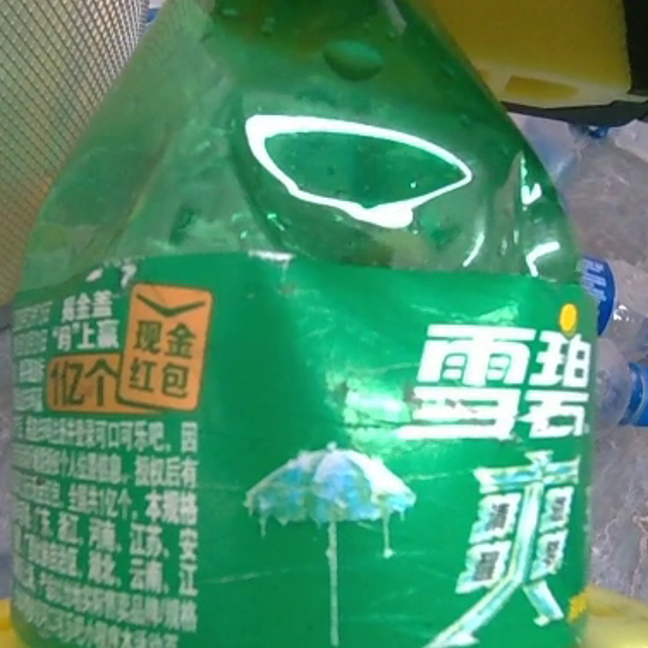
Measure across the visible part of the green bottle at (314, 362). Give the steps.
Actual size ≈ 5.2 cm
Opposite edges: (16, 362), (592, 362)
Size in the image = 592 − 16 = 576 px
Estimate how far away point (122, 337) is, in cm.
5.2
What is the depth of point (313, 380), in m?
0.048
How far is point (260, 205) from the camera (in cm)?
5.1
